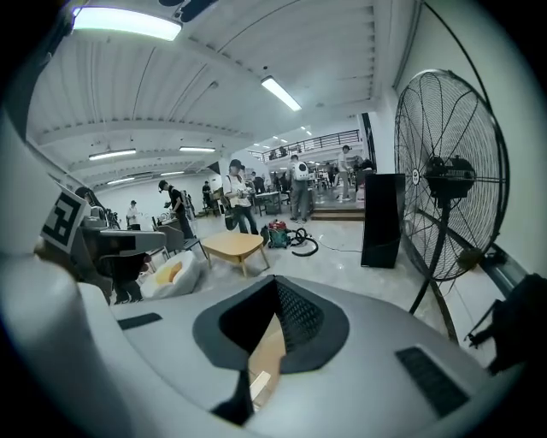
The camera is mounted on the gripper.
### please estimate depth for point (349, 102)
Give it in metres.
Looks like 2.433 m.

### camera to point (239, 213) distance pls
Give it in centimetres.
I'd say 218.2 cm.

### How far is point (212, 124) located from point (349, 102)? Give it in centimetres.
Close to 365.5 cm.

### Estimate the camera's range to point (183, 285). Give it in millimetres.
Estimated at 1188 mm.

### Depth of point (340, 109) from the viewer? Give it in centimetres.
Somewhere near 267.5 cm.

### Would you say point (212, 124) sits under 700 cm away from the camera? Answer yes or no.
Yes

